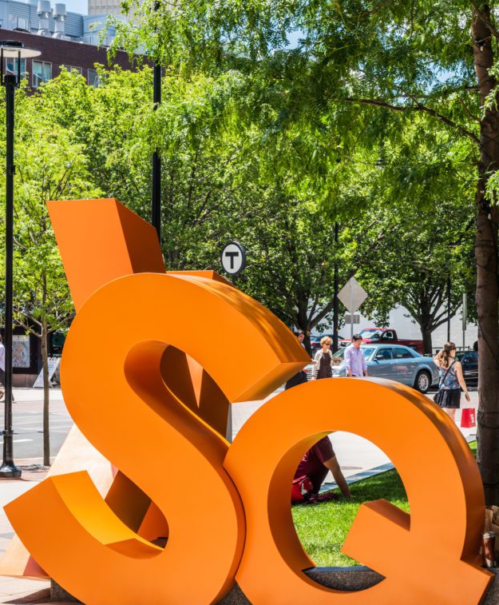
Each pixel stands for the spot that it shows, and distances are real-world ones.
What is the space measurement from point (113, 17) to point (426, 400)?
5669mm

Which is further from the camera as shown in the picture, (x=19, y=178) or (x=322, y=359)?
(x=322, y=359)

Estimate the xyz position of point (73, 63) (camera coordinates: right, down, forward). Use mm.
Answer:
(-11181, -15197, 67491)

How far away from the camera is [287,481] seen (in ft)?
24.8

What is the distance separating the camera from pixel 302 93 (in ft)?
30.4

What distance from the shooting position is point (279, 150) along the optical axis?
10209 mm

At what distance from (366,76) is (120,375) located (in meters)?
3.99

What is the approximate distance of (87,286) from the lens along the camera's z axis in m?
8.61

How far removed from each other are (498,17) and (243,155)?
2.93 m

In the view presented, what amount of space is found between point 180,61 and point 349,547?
17.0 feet

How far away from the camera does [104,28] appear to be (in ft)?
34.8

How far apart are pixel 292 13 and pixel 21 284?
8786mm

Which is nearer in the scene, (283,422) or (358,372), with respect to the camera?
(283,422)

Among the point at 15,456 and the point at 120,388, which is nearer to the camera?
the point at 120,388

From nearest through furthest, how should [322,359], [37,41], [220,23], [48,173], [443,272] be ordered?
[220,23]
[48,173]
[322,359]
[443,272]
[37,41]

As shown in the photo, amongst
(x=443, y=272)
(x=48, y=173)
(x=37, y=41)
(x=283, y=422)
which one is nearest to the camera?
(x=283, y=422)

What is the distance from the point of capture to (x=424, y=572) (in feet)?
22.3

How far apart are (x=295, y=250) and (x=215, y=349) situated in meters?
31.8

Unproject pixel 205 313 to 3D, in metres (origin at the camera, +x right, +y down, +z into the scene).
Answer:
(-0.31, 0.08, 7.56)

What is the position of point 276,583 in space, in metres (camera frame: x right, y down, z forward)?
(0.19, 1.94, 7.34)

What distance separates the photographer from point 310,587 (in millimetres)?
7174

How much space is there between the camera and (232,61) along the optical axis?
9.61 metres

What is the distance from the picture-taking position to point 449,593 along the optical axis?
6.72 meters
